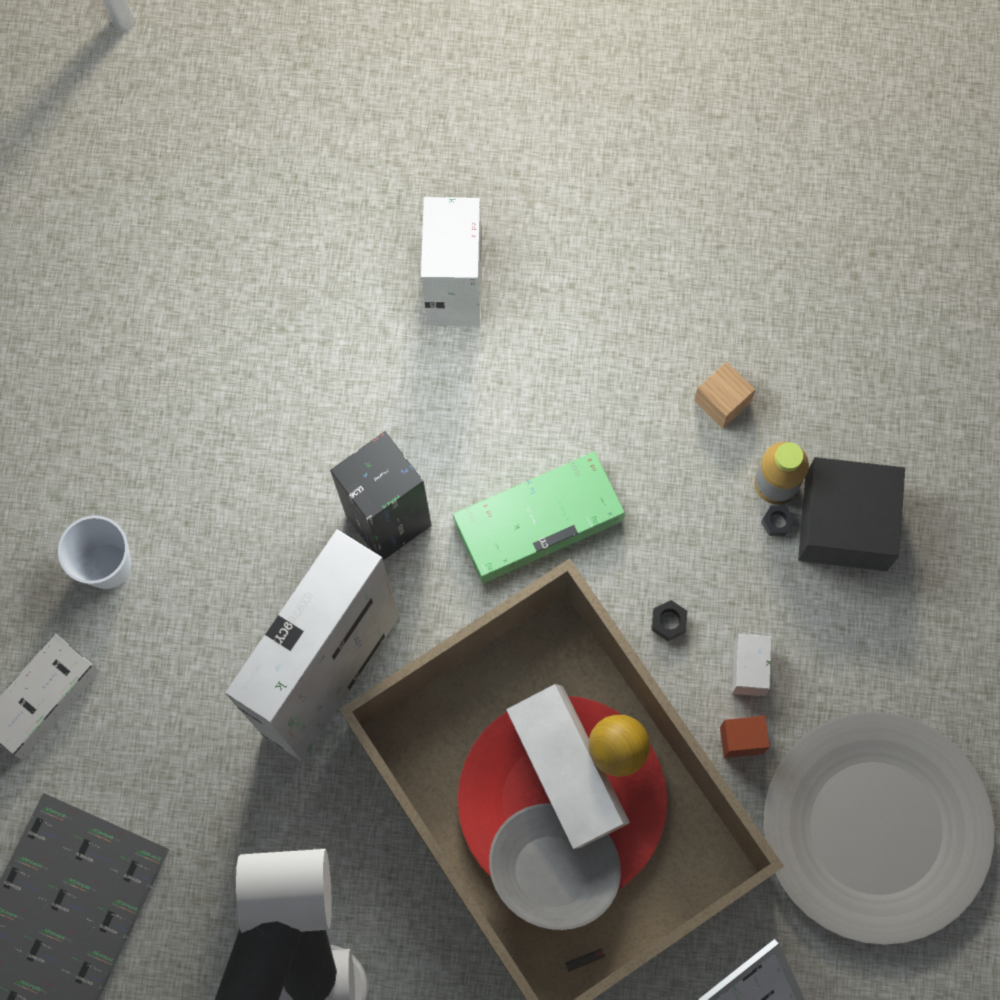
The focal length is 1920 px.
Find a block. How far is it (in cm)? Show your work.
Position in the image: (724, 395)
Opposite edges: (706, 412), (742, 377)
Span in the image = sqrt((742 - 706)^2 + (412 - 377)^2) = 50 px
True span: about 5.8 cm
Depth = focal length * true span / span in the image = 1920 * 5.8 / 50 = 222.7 cm
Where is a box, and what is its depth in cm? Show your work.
Position in the image: (852, 514)
Opposite edges: (846, 566), (858, 462)
Span in the image = sqrt((858 - 846)^2 + (566 - 462)^2) = 105 px
True span: about 12.1 cm
Depth = focal length * true span / span in the image = 1920 * 12.1 / 105 = 221.3 cm
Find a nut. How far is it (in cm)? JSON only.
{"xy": [781, 512], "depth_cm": 222.2}
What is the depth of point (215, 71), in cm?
239.5
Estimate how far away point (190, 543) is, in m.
2.23
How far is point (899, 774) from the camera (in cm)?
214.8
